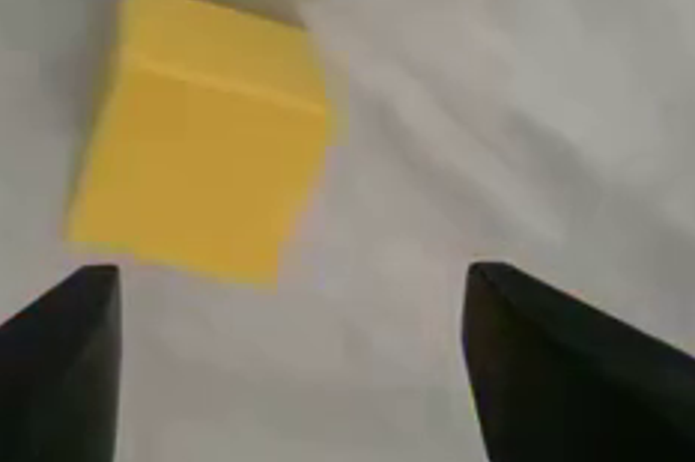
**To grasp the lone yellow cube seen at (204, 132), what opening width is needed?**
about 29 mm

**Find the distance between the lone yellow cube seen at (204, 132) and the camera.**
about 119 mm

